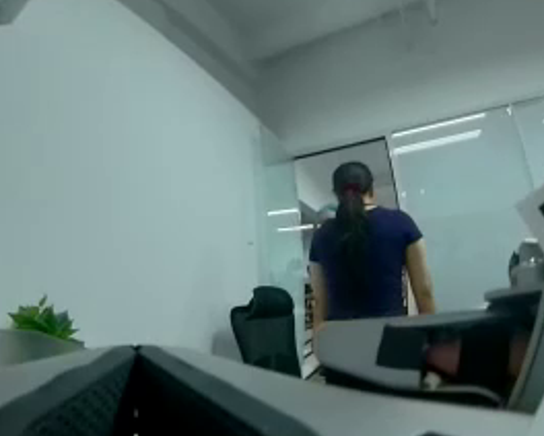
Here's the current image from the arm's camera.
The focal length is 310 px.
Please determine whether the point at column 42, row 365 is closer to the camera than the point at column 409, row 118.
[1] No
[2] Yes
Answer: 2
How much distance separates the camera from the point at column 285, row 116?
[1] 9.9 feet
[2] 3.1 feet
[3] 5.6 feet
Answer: 1
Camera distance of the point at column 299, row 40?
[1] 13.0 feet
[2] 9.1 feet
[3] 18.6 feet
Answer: 2
